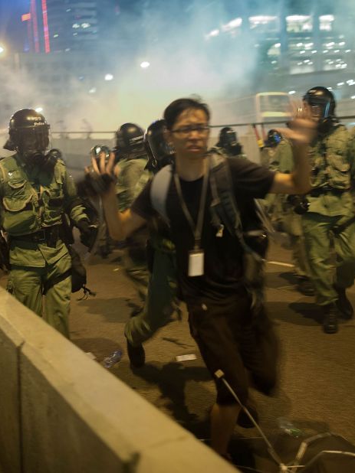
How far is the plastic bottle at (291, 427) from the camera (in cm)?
346.1
